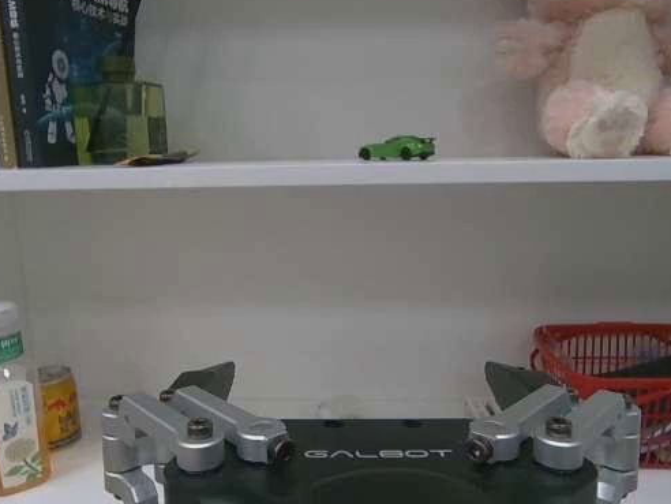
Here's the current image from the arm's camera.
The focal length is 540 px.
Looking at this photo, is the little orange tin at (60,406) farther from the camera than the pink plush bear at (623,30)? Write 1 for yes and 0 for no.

1

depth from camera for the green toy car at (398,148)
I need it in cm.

53.5 cm

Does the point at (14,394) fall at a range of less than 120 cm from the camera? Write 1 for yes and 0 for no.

1

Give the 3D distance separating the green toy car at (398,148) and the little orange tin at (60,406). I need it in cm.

50.2 cm

